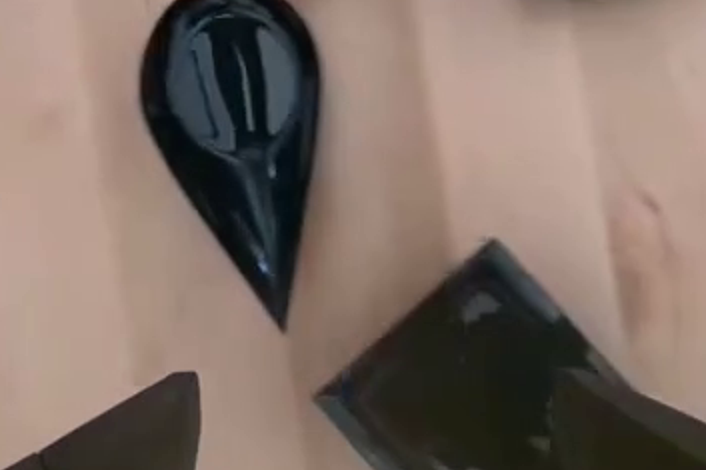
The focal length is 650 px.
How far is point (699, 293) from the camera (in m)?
0.17
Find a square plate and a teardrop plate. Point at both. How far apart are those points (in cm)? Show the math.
Square plate: at (473, 403), depth ≈ 16.9 cm
Teardrop plate: at (235, 103), depth ≈ 17.0 cm
Gap across the image ≈ 10.0 cm
Depth gap = 17.0 − 16.9 = 0.1 cm
Straight-line distance = √(gap across the image² + depth gap²) = √(10.0² + 0.1²) = 10.0 cm
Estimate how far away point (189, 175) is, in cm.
16.7
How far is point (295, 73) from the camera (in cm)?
17.3
